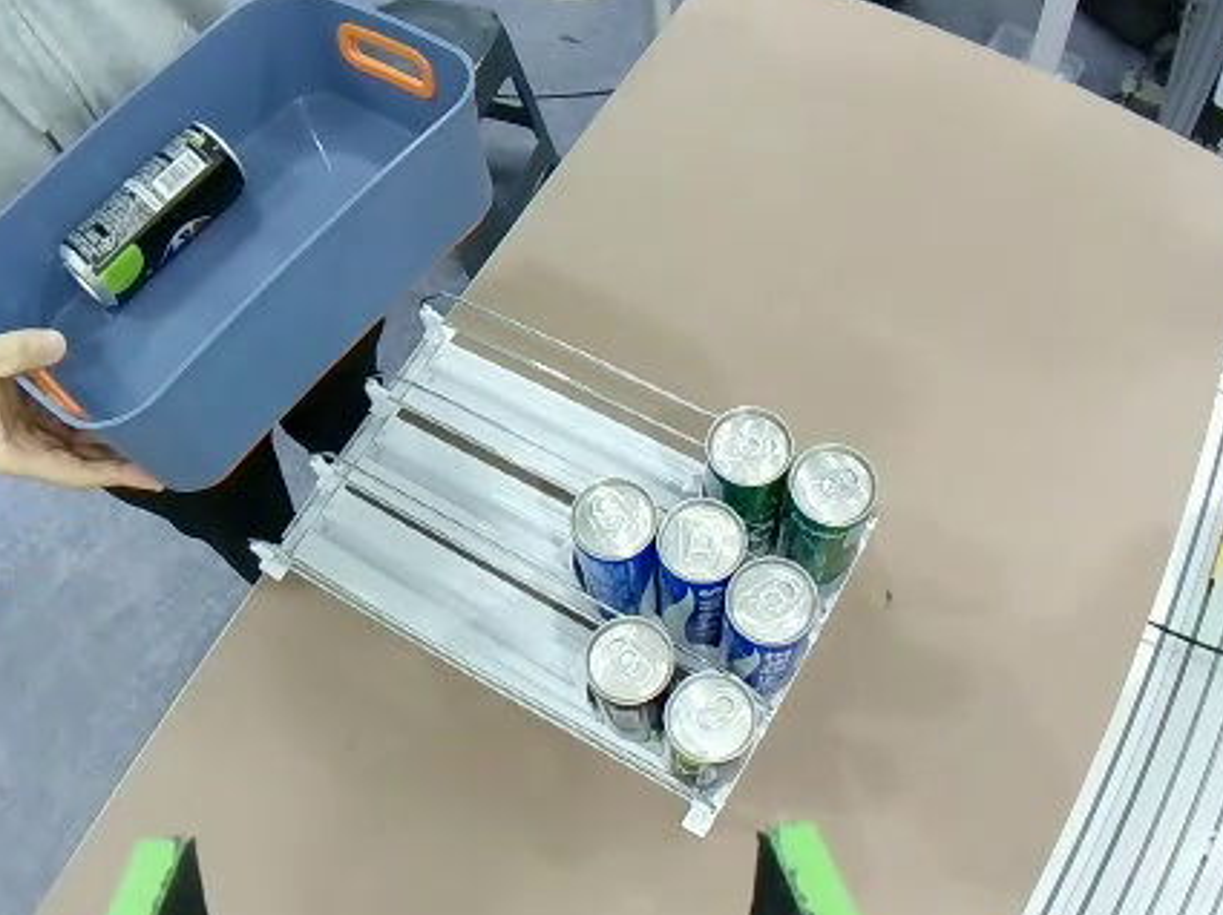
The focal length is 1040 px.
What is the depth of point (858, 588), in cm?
68.9
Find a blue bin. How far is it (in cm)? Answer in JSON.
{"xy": [346, 116], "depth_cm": 62.7}
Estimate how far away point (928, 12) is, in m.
2.013
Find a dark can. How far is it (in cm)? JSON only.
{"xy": [174, 197], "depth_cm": 56.0}
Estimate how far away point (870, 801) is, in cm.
63.6
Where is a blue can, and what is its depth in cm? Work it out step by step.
Location: (614, 513)
Opposite edges: (574, 546), (654, 546)
Size in pixels = 654 - 574 = 80 px
Actual size ≈ 4.6 cm
Distance = focal length × actual size / size in pixels = 1040 × 4.6 / 80 = 59.8 cm
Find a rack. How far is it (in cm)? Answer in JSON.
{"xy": [430, 527], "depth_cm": 75.7}
